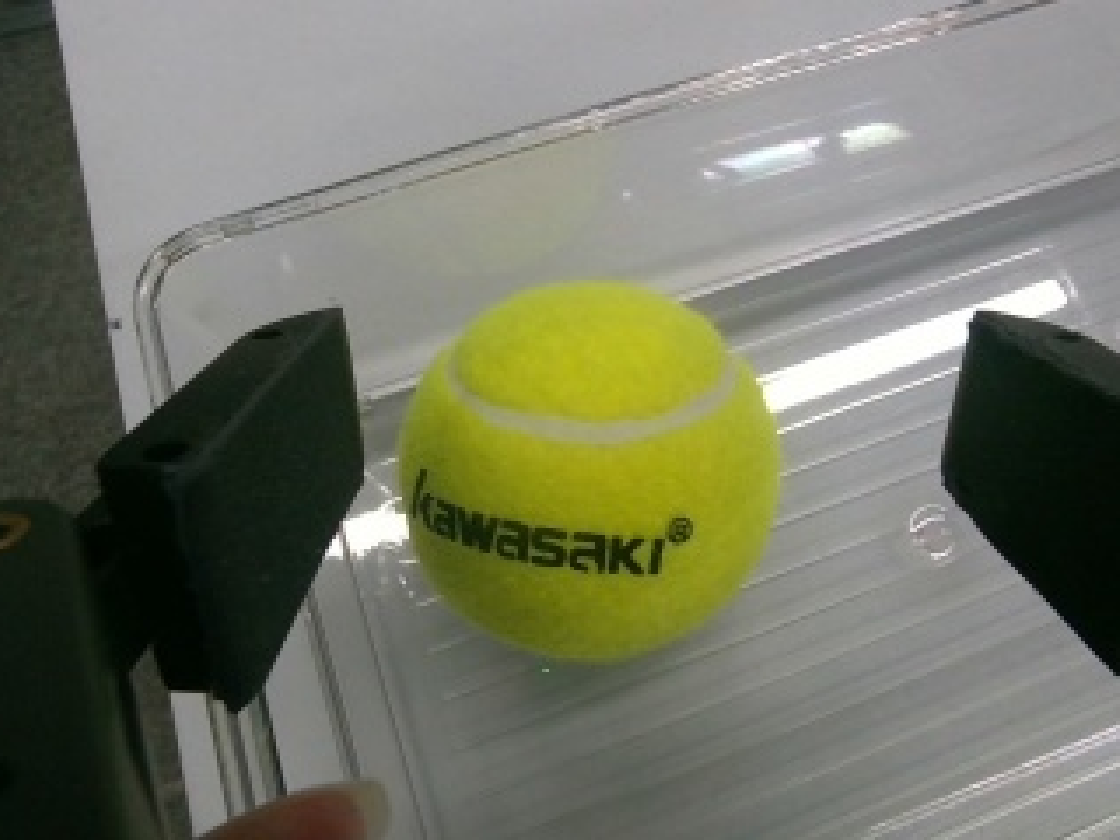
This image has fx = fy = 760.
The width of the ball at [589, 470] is 63 mm.
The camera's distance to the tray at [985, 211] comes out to 200 mm.
